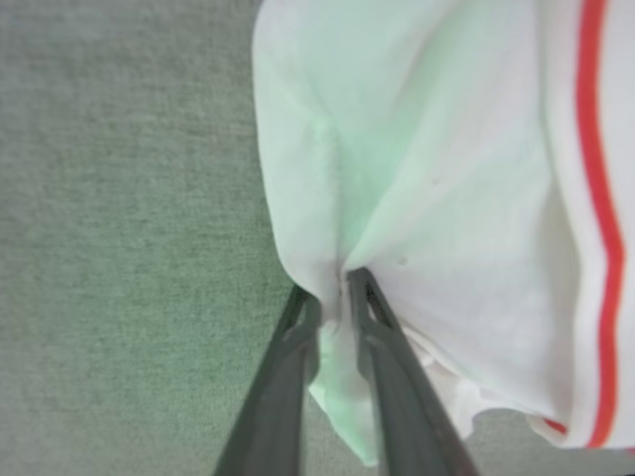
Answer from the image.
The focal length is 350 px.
Is the point at (132, 441) more in the foreground than the point at (232, 253)? (Y/N)
Answer:
N
How far does the point at (28, 272) lie from the point of view of this shot?
Answer:
4.3 inches
Between the point at (132, 441) and the point at (232, 253), what's the distance?
Answer:
3.8 inches
The point at (44, 349) — depth?
Answer:
4.8 inches
From where the camera sits, does the point at (208, 378) lie nearer than the point at (166, 249)? (Y/N)
Answer:
N
How far is the point at (208, 378) away from the point at (166, 249)?
Answer:
2.0 inches
please estimate depth for the point at (203, 192)
Answer:
4.0 inches
